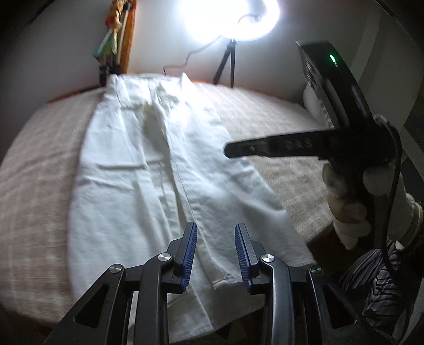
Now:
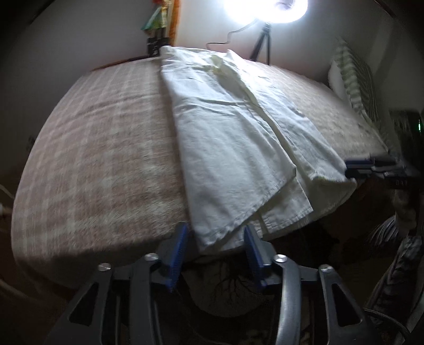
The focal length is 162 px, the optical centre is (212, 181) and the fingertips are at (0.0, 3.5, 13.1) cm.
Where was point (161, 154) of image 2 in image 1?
[59, 243]
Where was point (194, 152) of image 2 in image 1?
[73, 253]
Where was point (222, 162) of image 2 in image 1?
[97, 269]
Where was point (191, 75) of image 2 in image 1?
[115, 121]
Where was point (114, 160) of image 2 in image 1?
[30, 241]
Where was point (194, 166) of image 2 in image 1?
[73, 269]
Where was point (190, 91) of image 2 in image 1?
[98, 151]
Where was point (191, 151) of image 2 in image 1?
[71, 251]
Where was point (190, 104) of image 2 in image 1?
[85, 177]
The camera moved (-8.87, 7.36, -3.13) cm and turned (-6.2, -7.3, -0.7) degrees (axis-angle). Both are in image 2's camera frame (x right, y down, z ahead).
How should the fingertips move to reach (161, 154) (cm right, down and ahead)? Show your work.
Match in image 1: (59, 243)
Lens distortion: too large to triangulate
Depth by eye ≈ 15.1 cm
Right of the camera ≈ -5.0 cm
Down from the camera ≈ -2.6 cm
Offset = (right, down, depth) − fingertips = (-5.0, -2.6, 15.1) − (0.0, 3.5, 13.1) = (-5.0, -6.1, 2.0) cm
Between the fingers? no
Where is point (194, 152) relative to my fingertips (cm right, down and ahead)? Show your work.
Match in image 1: (73, 253)
Lens distortion: too large to triangulate
Depth by eye ≈ 14.1 cm
Right of the camera ≈ -1.7 cm
Down from the camera ≈ -2.6 cm
Offset = (right, down, depth) − fingertips = (-1.7, -2.6, 14.1) − (0.0, 3.5, 13.1) = (-1.7, -6.1, 1.0) cm
Between the fingers? no
